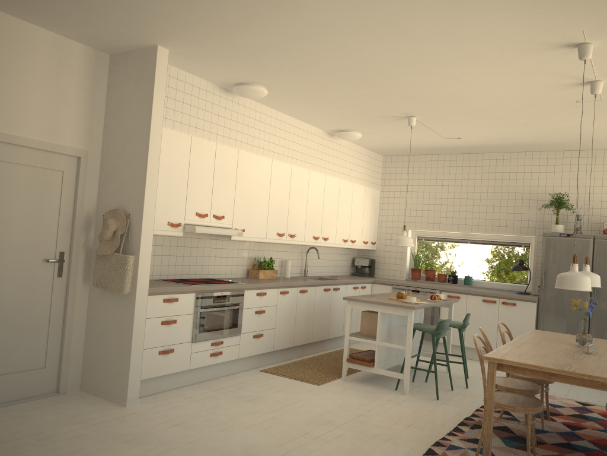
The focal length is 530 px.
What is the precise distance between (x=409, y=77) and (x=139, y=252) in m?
2.71

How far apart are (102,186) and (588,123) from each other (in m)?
4.96

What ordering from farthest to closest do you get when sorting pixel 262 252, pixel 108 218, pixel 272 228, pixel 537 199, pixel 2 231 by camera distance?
pixel 537 199 → pixel 262 252 → pixel 272 228 → pixel 108 218 → pixel 2 231

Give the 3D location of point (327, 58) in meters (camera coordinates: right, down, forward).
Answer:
(0.19, -1.34, 4.26)

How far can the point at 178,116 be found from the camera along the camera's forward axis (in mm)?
4841

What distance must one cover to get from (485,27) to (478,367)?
15.0 ft

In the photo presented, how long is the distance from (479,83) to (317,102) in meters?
1.73

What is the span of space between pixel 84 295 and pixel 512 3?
3897mm

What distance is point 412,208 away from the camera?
821cm

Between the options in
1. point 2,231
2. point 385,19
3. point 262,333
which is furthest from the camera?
point 262,333

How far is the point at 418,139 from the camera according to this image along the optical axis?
23.3 feet

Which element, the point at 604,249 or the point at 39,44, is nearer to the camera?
the point at 39,44

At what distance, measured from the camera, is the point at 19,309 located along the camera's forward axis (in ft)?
13.3

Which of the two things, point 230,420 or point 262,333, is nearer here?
point 230,420

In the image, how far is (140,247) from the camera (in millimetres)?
4196

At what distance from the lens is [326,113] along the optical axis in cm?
604

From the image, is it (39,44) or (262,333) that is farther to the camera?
(262,333)

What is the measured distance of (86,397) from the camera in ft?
14.1

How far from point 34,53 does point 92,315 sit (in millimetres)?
2146

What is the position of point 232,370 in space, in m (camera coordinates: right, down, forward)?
(-0.72, 1.49, 5.38)

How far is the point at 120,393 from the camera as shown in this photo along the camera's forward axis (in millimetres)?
4199

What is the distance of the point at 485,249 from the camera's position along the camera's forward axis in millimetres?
7735

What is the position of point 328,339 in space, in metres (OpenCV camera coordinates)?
(0.34, 1.53, 6.99)
